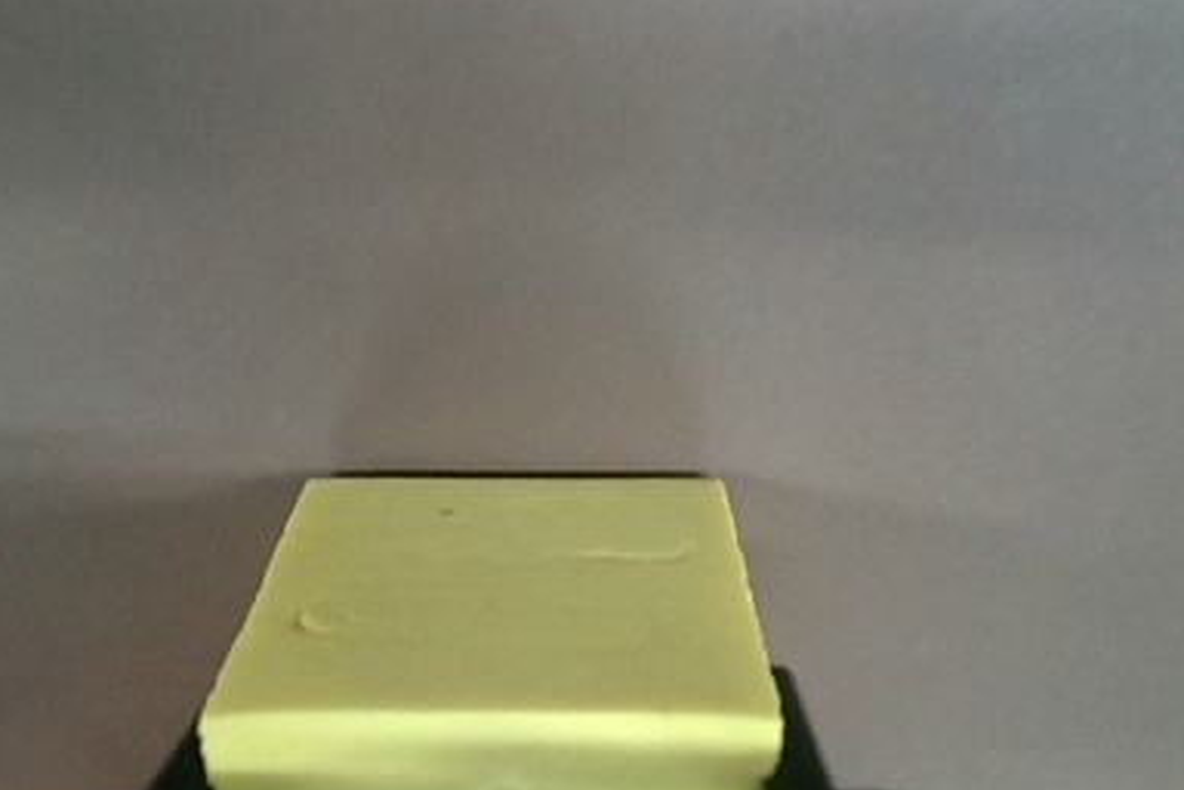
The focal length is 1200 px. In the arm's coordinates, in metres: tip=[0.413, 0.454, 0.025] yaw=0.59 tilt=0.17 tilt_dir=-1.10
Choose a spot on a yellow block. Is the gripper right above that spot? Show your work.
Yellow block: pixel (491, 726)
Going straight down, the gripper lands at: (505, 720)
Gap right in the image ≈ 0.003 m
Gap up in the image ≈ 0.027 m
Image right, in the arm's axes = (cos(yaw), sin(yaw)) = (cos(0.59), sin(0.59)) = (0.831, 0.556)
Image up, in the arm's axes = (-sin(yaw), cos(yaw)) = (-0.556, 0.831)
Move = gap right × image right + gap up × image up = 0.003 × (0.831, 0.556) + 0.027 × (-0.556, 0.831) = (-0.013, 0.024) m
Target = tip + move = (0.413, 0.454) + (-0.013, 0.024) = (0.400, 0.478) m
Distance to move = √((-0.013)² + 0.024²) = 0.027 m
Lined up (within 0.02 m)? 0.027 ≥ 0.02, so no
